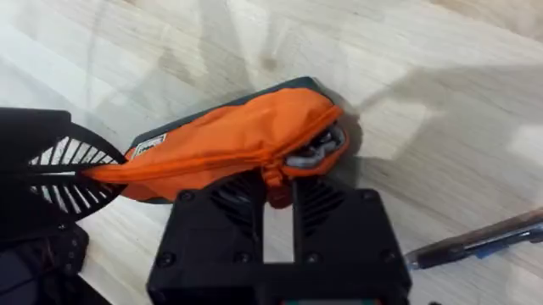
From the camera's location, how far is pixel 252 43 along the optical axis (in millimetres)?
274

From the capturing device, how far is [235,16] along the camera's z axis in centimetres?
27.6

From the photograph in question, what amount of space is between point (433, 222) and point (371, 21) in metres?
0.161

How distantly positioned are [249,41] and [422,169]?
0.178m

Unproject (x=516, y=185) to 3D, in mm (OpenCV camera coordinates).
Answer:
(167, 26, 214)

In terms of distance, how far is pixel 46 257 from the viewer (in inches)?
16.40

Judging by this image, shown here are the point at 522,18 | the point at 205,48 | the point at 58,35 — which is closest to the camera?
the point at 522,18

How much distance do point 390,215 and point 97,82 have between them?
0.339 meters

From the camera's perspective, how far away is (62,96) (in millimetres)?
382

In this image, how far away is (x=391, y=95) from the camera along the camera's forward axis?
0.775 ft

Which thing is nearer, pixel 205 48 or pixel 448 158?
pixel 448 158

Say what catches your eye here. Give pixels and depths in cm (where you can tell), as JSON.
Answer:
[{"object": "dark pen", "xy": [475, 241], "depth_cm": 22.5}, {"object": "little metal hardware", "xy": [316, 151]}]

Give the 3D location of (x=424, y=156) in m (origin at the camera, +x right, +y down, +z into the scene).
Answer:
(0.113, 0.006, 0.234)

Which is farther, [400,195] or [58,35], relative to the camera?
[58,35]

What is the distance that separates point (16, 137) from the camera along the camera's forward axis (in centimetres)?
20.1

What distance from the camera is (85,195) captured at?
0.759ft

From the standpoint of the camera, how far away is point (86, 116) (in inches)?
14.55

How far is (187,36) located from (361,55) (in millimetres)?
167
